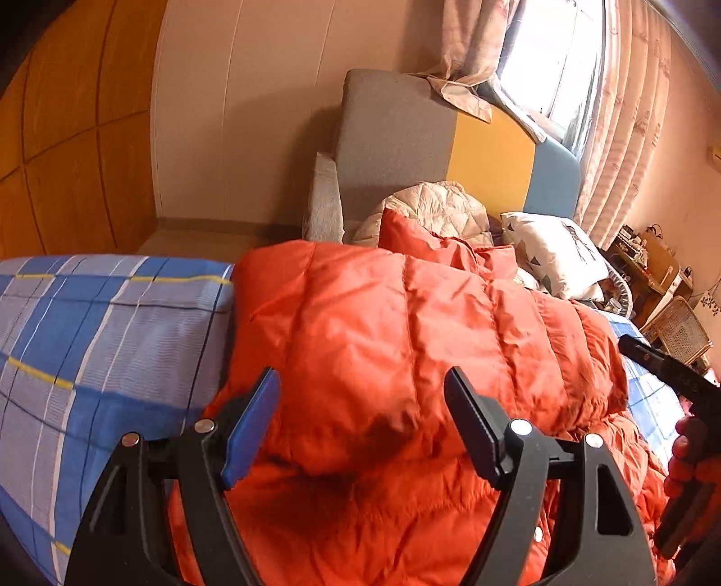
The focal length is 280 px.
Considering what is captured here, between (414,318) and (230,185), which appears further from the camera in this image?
(230,185)

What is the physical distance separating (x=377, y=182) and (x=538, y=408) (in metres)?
0.796

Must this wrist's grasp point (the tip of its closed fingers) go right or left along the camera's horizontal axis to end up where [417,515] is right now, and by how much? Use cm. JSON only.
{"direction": "right", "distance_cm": 3.1}

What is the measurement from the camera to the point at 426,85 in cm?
68.9

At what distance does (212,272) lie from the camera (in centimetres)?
27.6

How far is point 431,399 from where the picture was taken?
0.430ft

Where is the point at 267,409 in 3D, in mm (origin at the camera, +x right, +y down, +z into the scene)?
(-34, 39, 93)

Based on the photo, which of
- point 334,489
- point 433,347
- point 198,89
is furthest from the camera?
point 198,89

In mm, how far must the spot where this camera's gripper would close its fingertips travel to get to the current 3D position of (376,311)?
47

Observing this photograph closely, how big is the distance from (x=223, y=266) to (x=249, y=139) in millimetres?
994

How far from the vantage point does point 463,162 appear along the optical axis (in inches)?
31.73

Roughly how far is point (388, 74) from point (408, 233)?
754 mm

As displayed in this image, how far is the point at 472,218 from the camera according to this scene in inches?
30.02

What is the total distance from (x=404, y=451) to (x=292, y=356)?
0.075 metres

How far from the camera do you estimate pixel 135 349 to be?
18.5 cm

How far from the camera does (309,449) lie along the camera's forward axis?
0.403 feet

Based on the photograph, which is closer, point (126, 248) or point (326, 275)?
point (326, 275)

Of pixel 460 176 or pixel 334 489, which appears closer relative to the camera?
pixel 334 489

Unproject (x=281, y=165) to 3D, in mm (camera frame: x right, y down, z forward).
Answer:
(-342, -586, 1060)

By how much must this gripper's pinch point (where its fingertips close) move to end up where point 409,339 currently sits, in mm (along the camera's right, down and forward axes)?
(28, -14, 28)

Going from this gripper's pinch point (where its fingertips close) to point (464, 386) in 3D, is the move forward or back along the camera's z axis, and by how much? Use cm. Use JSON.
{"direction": "back", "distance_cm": 3.7}

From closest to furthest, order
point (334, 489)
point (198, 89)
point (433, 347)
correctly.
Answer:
point (334, 489) < point (433, 347) < point (198, 89)

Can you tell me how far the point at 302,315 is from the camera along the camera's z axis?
0.155 metres

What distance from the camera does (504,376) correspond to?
0.497 feet

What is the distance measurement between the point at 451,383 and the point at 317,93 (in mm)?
1172

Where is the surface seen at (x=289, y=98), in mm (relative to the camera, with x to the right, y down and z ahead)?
(-287, -820, 874)

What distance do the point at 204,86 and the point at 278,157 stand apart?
50.9 centimetres
